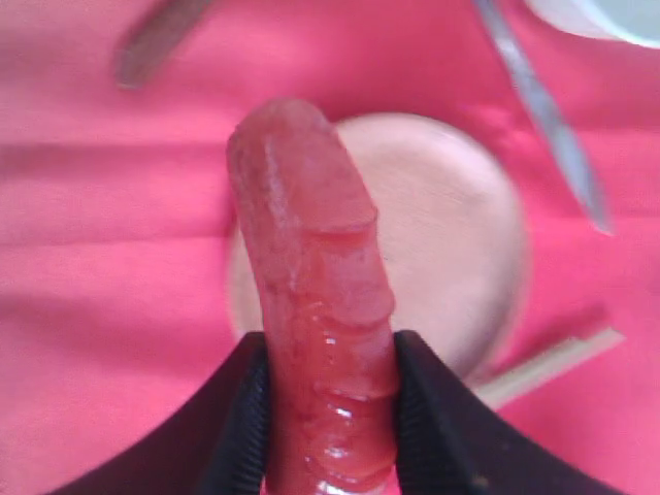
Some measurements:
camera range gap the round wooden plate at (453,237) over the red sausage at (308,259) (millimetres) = 160
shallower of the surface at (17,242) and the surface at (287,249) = surface at (287,249)
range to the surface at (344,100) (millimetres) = 240
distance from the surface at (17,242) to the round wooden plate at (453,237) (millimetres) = 193
